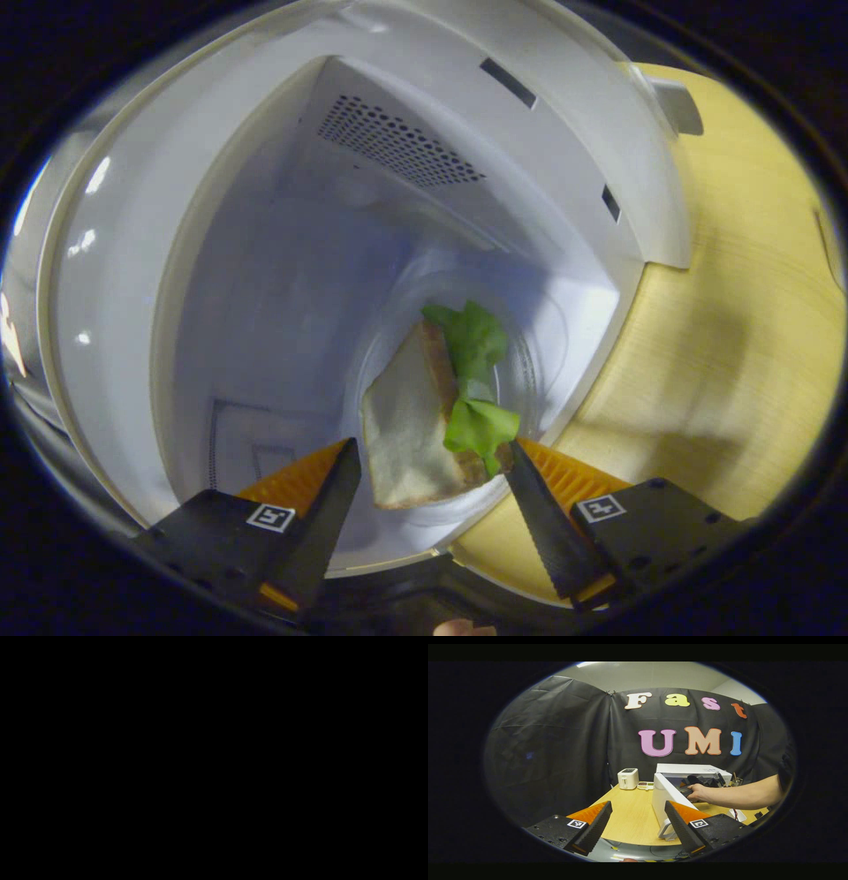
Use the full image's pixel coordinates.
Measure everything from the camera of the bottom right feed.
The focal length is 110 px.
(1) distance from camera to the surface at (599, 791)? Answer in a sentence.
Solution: The z-distance from the camera to the surface at (599, 791) is 0.910 metres.
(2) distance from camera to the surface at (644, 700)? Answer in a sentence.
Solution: The z-distance from the camera to the surface at (644, 700) is 0.784 metres.
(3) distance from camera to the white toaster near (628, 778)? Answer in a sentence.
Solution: The z-distance from the camera to the white toaster near (628, 778) is 0.722 metres.
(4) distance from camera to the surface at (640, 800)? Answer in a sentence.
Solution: The z-distance from the camera to the surface at (640, 800) is 0.578 metres.
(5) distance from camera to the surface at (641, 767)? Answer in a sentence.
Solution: The z-distance from the camera to the surface at (641, 767) is 0.950 metres.
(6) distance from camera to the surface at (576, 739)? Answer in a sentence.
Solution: The z-distance from the camera to the surface at (576, 739) is 0.642 metres.
